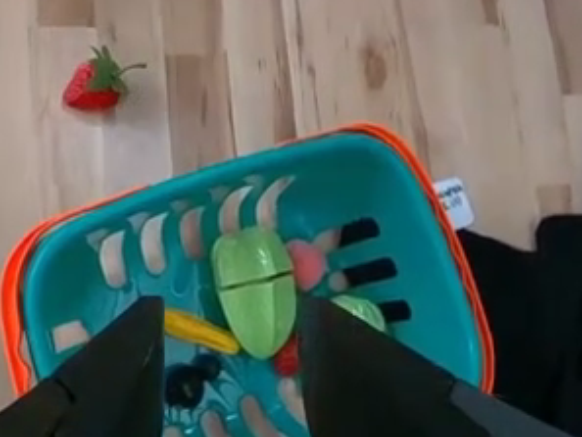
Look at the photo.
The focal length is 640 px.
Query: What's the distance to point (189, 151) from the camera position, in centimeters? Answer in JSON.
Result: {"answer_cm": 41.3}
Query: Is the separation between point (294, 240) and the camera under 20 centimeters? Answer in JSON.
Result: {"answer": false}
Query: In this photo, does point (418, 345) lie less than 20 centimeters from the point the shot was taken from? Answer in JSON.
Result: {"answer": false}
Query: I want the one farther from the camera, point (93, 140) or point (275, 32). Answer in JSON.
Result: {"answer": "point (275, 32)"}
Query: Find the depth of point (34, 332). (Unit: centimeters) Answer in JSON.
Result: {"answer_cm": 27.7}
Query: What's the depth to point (196, 128), in centimeters? Answer in JSON.
Result: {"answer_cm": 41.8}
